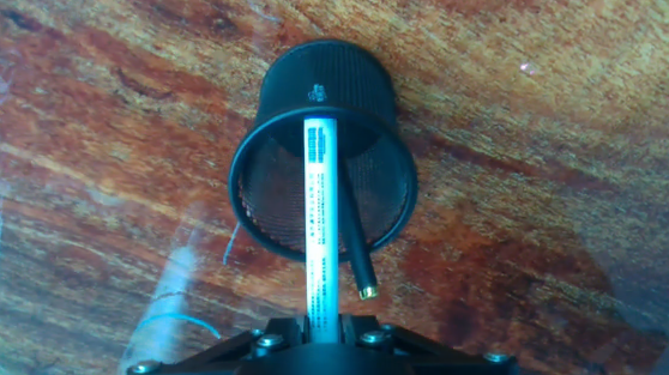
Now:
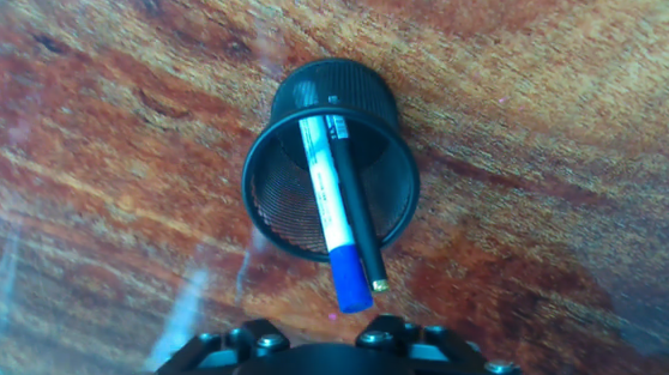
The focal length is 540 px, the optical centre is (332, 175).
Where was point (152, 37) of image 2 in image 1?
[130, 13]
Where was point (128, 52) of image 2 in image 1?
[104, 28]
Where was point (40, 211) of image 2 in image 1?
[17, 193]
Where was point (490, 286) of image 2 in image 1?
[485, 269]
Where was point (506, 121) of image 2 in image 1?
[509, 104]
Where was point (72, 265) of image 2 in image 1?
[54, 246]
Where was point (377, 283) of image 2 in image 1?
[367, 289]
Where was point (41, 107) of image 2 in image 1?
[13, 86]
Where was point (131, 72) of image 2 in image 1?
[108, 50]
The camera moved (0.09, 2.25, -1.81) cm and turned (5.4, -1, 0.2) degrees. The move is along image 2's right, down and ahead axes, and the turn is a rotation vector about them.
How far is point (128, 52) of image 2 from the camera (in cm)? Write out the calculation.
In image 1: (104, 28)
Lens distortion: small
With the camera's turn undone = (104, 28) rotated by (-5.4, 1, -0.2) degrees = (119, 83)
Parallax in y = 83 - 52 = 31 px
Pixels from centre = 83 - 175 = -92 px
Depth = (focal length * move down - pixels from centre * move ahead) / parallax = (540 * 2.25 - (-92) * (-1.81)) / 31 = (1215 - 166.52) / 31 = 1048.48 / 31 = 33.8 cm
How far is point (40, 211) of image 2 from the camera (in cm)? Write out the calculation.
In image 1: (17, 193)
Lens distortion: small
With the camera's turn undone = (17, 193) rotated by (-5.4, 1, -0.2) degrees = (27, 245)
Parallax in y = 245 - 211 = 34 px
Pixels from centre = 245 - 175 = 70 px
Depth = (focal length * move down - pixels from centre * move ahead) / parallax = (540 * 2.25 - 70 * (-1.81)) / 34 = (1215 - (-126.7)) / 34 = 1341.7 / 34 = 39.5 cm
